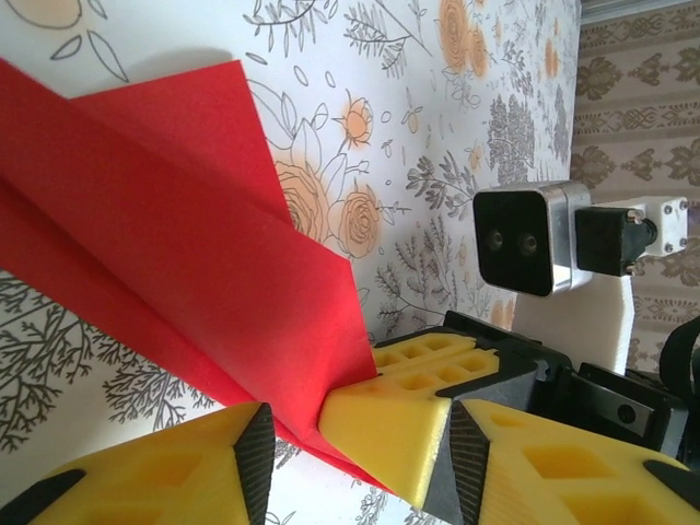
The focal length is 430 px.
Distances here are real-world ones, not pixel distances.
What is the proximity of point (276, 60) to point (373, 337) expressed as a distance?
4.48 inches

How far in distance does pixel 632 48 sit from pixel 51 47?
797mm

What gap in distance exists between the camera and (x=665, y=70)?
0.62 metres

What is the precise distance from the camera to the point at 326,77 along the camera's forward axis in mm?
146

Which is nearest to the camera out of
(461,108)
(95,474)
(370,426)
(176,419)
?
(95,474)

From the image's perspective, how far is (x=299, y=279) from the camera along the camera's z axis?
116 millimetres

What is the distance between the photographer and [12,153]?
72mm

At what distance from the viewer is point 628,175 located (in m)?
0.64

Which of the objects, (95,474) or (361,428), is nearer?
(95,474)

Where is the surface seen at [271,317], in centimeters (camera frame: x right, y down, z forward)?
(-2.2, 1.5, 11.4)

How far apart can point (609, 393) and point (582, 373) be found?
15 mm

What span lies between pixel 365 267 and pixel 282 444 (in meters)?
0.07

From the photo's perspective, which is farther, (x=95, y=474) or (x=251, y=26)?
(x=251, y=26)

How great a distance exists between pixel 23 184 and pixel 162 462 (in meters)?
0.05

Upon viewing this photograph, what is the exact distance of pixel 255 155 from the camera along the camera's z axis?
0.12m

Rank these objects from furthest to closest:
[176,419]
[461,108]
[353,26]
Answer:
[461,108] > [353,26] > [176,419]

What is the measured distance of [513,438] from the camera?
71mm

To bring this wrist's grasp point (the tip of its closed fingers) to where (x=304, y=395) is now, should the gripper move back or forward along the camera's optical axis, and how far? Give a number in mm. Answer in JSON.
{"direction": "forward", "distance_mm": 35}

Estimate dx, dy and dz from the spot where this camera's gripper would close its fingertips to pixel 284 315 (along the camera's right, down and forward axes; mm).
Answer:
(-21, -20, 23)

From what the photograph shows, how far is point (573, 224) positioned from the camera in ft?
0.49

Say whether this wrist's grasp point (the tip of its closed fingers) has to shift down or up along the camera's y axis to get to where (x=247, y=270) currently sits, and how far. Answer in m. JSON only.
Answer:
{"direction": "up", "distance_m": 0.032}

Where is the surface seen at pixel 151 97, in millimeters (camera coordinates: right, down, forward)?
(-44, -36, 92)

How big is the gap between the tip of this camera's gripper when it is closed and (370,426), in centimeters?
3.9

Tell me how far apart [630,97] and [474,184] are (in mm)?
536

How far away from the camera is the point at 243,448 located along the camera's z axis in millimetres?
72

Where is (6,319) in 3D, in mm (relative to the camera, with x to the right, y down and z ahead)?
(-62, 10, 76)

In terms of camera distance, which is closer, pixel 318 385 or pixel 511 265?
pixel 318 385
